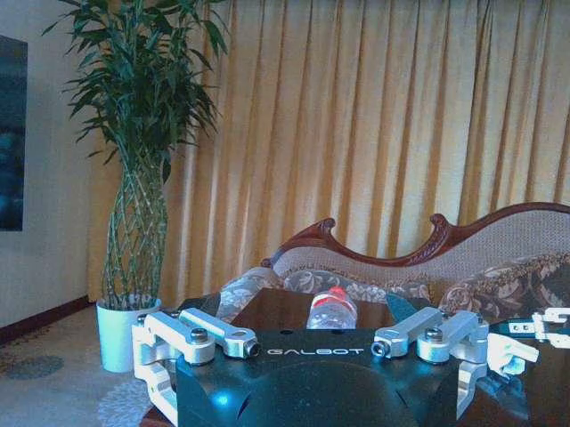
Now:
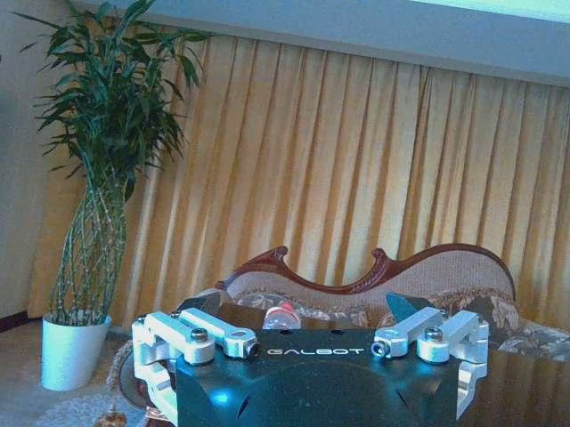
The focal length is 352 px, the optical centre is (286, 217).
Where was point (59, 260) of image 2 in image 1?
[106, 246]
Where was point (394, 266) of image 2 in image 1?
[456, 232]
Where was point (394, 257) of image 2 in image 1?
[455, 223]
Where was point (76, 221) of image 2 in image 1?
[116, 206]
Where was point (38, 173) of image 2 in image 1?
[81, 161]
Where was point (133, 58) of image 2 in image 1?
[155, 30]
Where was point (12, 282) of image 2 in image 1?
[70, 269]
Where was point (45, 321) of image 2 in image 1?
[99, 307]
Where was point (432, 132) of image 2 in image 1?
[495, 75]
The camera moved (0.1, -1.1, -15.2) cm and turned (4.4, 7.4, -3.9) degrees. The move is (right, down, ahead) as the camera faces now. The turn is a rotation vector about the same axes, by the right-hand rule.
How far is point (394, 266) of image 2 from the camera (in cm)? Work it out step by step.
Same point in image 1: (456, 232)
Lens distortion: small
Without the rotation = (456, 232) rotated by (-4.4, -7.4, 3.9) degrees = (402, 267)
Disparity in x = 402 - 394 = 8 px, too small to triangulate
Depth by eye: about 205.2 cm
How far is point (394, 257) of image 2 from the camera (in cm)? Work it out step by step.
Same point in image 1: (455, 223)
Lens distortion: small
Without the rotation = (455, 223) rotated by (-4.4, -7.4, 3.9) degrees = (401, 259)
Disparity in x = 401 - 394 = 7 px, too small to triangulate
Depth by eye: about 249.1 cm
